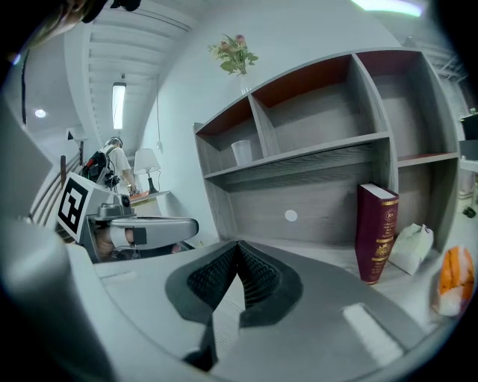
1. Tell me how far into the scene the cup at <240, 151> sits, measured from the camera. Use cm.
36.3 centimeters
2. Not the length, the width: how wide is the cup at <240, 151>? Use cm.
6.0 centimeters
